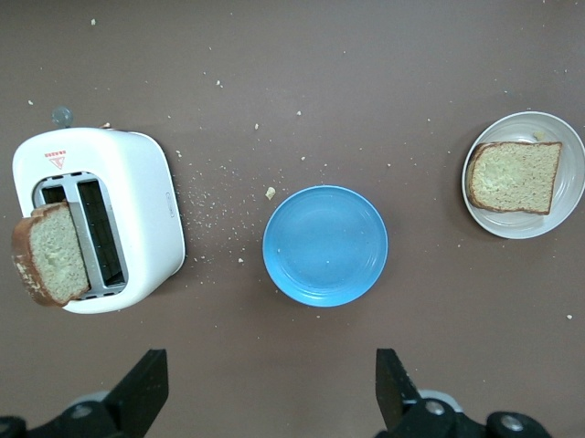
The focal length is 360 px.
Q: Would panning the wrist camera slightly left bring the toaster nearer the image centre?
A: Yes.
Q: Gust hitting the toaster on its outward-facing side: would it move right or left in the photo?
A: Right.
